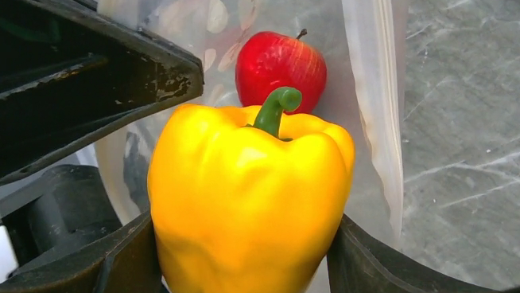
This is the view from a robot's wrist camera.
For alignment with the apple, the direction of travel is right.
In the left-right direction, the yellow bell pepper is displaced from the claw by 3 millimetres right.
